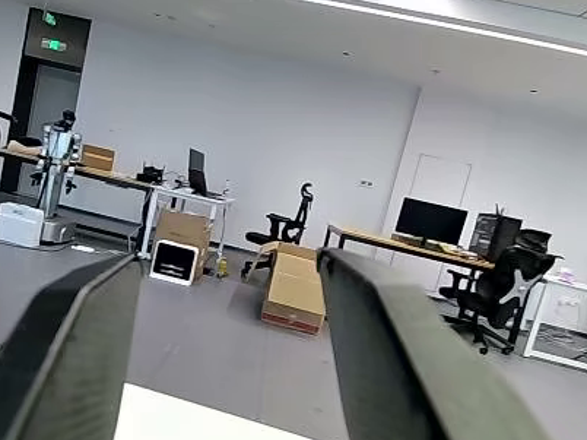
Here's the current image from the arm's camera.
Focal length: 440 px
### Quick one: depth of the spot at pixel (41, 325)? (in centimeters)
Approx. 6.3 centimeters.

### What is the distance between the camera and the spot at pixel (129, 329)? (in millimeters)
Approx. 88 millimeters.

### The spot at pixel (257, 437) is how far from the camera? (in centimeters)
Approx. 41.0 centimeters.

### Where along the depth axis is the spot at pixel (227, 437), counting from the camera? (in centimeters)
Approx. 39.6 centimeters.

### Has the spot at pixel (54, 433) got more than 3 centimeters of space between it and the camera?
Yes.

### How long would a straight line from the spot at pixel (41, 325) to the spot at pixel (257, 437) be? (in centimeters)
Approx. 39.2 centimeters.

